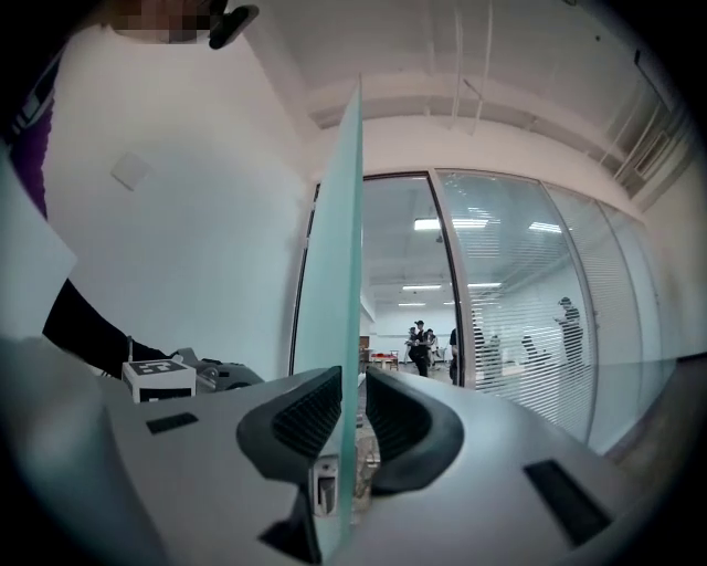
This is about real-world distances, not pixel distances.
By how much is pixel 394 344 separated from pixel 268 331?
4101 millimetres

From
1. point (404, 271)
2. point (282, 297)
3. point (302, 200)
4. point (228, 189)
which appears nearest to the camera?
point (228, 189)

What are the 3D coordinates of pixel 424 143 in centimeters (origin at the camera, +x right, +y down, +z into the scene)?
(65.4, -130.0, 119.1)

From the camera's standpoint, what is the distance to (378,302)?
4.777 meters

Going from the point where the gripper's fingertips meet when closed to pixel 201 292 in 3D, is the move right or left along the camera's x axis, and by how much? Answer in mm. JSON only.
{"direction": "left", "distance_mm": 518}

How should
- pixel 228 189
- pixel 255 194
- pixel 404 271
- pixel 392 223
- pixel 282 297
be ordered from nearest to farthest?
pixel 228 189
pixel 255 194
pixel 282 297
pixel 392 223
pixel 404 271

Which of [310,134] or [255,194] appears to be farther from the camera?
[310,134]

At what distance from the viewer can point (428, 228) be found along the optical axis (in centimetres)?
243.4

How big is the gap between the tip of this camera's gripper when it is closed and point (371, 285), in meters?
4.914

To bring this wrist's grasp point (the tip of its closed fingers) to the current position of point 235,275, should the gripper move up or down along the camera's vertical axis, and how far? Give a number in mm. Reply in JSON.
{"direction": "up", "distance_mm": 91}

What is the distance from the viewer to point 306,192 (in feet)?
3.946

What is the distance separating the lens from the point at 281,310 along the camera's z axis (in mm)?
919

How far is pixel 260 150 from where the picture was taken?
0.674m

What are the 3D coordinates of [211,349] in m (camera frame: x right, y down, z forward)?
(-0.517, 0.237, 0.478)

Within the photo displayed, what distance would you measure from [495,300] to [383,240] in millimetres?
3314

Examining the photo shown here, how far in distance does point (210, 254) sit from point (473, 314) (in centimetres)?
116.7

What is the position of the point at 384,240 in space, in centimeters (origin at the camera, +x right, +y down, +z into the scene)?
(74.6, -104.8, 382.7)

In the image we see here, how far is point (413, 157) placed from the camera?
1155mm

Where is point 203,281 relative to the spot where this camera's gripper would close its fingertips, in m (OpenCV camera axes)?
(-0.517, -0.066, 0.364)

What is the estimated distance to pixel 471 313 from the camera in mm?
718

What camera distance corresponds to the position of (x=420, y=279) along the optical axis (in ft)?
15.479

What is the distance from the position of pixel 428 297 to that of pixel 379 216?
8.932ft

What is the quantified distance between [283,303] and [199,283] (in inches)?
20.45

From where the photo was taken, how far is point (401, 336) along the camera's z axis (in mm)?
4359

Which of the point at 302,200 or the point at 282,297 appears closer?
the point at 282,297

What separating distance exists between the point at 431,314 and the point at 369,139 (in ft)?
14.022

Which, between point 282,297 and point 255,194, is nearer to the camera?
point 255,194
